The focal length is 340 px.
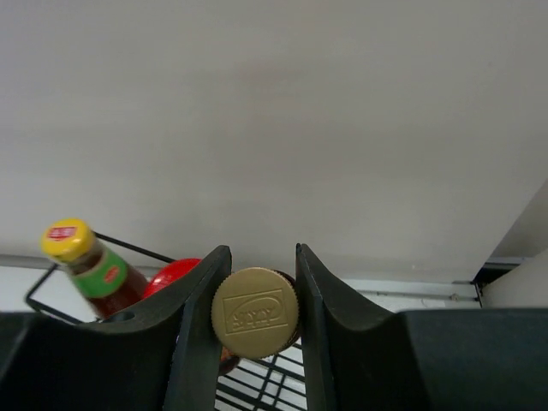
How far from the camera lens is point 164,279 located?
26.3 centimetres

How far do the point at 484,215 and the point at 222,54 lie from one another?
37.1 cm

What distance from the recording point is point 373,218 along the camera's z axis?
0.459 meters

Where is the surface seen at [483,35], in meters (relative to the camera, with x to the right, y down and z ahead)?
(0.167, -0.139, 0.269)

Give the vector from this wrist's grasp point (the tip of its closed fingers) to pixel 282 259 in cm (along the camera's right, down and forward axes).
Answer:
(1.6, 6.5, 41.1)

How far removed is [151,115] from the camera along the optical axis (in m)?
0.366

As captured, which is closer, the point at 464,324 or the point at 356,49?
the point at 464,324

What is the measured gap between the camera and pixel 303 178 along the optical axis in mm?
415

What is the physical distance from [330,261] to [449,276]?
197 mm

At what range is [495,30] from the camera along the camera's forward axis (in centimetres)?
26.6

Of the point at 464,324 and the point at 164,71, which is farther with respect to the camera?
the point at 164,71

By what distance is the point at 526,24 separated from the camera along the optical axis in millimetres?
260

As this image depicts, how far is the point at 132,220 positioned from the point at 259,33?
355mm

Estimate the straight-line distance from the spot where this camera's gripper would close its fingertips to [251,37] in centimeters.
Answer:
22.0

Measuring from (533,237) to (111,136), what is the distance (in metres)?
0.591

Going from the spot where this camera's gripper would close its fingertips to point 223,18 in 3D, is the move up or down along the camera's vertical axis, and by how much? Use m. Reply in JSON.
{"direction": "up", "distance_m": 0.178}

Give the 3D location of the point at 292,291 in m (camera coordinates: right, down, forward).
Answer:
(0.005, 0.026, 0.106)

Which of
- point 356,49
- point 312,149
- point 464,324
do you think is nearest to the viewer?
point 464,324

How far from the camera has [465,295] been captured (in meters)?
0.549

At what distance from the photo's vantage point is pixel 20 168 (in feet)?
1.489

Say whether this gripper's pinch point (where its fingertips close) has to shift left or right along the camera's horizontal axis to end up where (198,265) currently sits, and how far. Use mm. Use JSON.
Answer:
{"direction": "left", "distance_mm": 21}

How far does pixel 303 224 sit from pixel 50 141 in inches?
13.40

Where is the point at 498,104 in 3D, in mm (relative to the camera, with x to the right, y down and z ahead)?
(209, -96, 313)

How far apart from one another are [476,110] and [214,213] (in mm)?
342

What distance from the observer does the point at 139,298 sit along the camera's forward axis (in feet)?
0.993

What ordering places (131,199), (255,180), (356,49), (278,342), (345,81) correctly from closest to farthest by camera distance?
(278,342) < (356,49) < (345,81) < (255,180) < (131,199)

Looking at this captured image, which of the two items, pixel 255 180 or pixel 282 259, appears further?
pixel 282 259
